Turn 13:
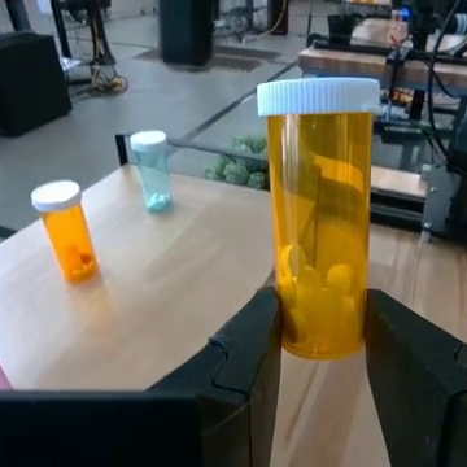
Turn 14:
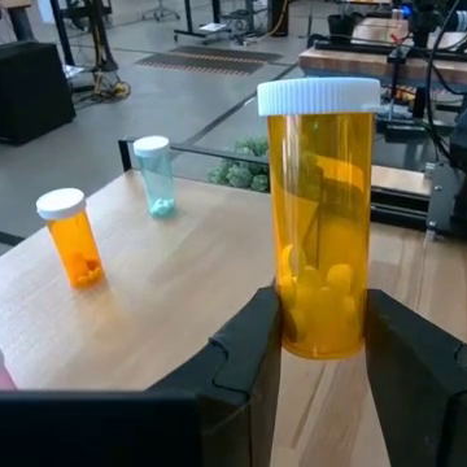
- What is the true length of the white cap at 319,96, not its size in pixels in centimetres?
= 2.5
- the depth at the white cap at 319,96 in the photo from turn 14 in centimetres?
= 8.3
